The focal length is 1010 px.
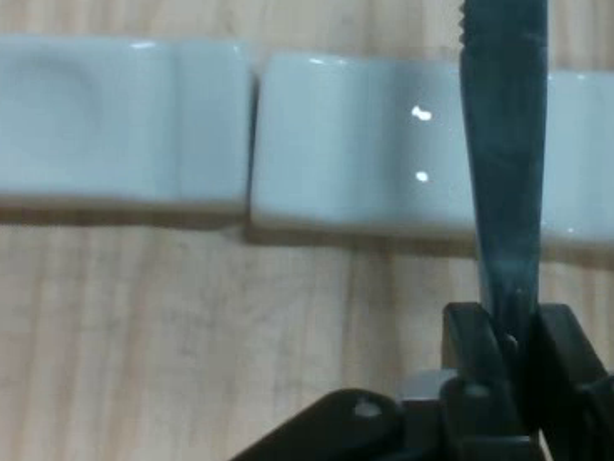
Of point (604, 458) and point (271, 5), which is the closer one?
point (604, 458)

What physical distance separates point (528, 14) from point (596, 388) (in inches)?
2.56

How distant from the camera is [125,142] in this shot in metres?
0.267

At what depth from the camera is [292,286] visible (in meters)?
0.275

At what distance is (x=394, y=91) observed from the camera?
0.261 meters

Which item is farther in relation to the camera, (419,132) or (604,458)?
(419,132)

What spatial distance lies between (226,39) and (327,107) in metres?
0.041

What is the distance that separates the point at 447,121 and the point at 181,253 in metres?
0.081

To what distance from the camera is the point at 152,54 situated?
26.7 cm

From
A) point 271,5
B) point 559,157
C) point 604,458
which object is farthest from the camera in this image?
point 271,5

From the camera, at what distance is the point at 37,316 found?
277mm

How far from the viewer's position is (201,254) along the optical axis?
0.278 meters

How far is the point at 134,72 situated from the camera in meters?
0.267

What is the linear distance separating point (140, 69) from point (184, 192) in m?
0.035

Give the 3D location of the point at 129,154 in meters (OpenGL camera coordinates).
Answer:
(-0.047, 0.020, -0.267)

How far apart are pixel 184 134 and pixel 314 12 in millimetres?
57

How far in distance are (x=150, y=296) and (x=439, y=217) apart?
8.1 centimetres

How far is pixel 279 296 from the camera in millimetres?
275

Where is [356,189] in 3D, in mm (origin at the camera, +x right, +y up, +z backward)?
(13, 11, -260)

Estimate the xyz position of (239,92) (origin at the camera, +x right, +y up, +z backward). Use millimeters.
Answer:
(-18, 36, -265)

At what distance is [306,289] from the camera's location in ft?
0.903

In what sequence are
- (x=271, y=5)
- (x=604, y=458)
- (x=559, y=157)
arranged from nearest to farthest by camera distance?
(x=604, y=458) → (x=559, y=157) → (x=271, y=5)
